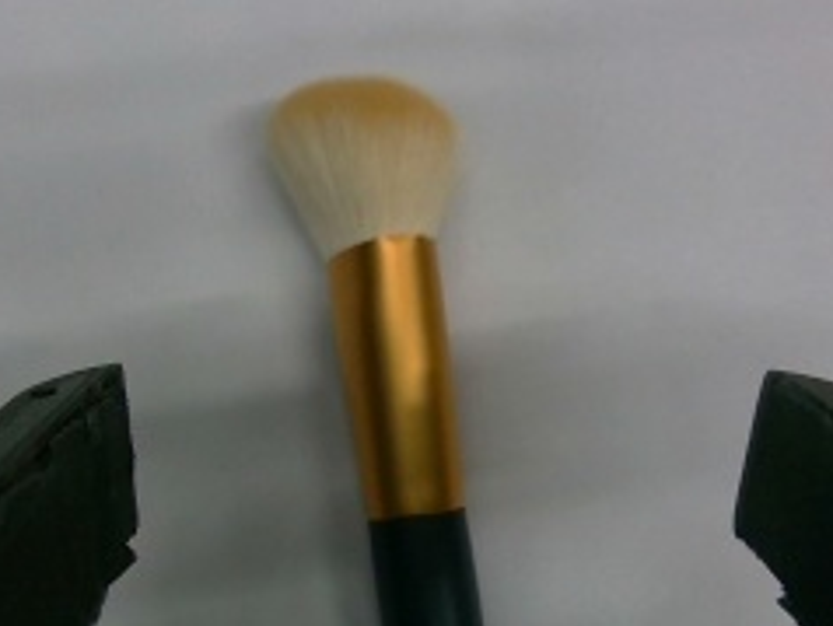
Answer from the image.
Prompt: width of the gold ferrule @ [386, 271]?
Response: 18 mm

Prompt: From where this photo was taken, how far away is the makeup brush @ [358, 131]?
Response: 125 mm

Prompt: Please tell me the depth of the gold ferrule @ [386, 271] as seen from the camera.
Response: 127 mm

